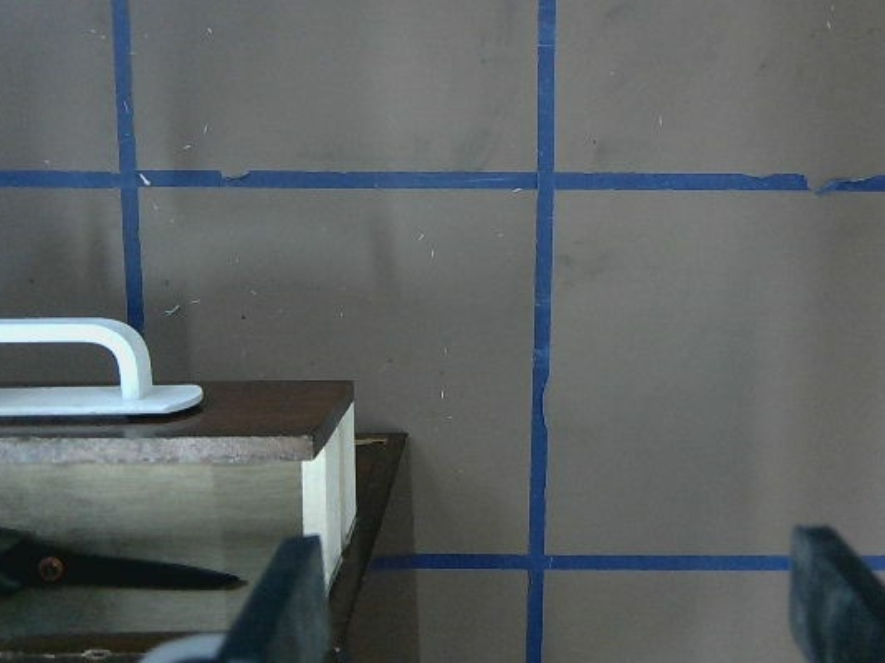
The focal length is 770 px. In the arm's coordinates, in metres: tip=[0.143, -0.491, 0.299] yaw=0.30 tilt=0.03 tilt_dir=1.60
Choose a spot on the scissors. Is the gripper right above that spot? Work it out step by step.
Scissors: pixel (4, 559)
Spot straight below the gripper: (516, 325)
Error right in the image ≈ -0.236 m
Error up in the image ≈ -0.082 m
Image right, in the arm's axes = (cos(yaw), sin(yaw)) = (cos(0.30), sin(0.30)) = (0.955, 0.296)
Image up, in the arm's axes = (-sin(yaw), cos(yaw)) = (-0.296, 0.955)
Move = error right · image right + error up · image up = -0.236 · (0.955, 0.296) + (-0.082) · (-0.296, 0.955) = (-0.201, -0.148) m
Goal = tip + move = (0.143, -0.491) + (-0.201, -0.148) = (-0.058, -0.639) m
Distance to move = √((-0.201)² + (-0.148)²) = 0.250 m
Lined up (within 0.02 m)? 0.250 ≥ 0.02, so no
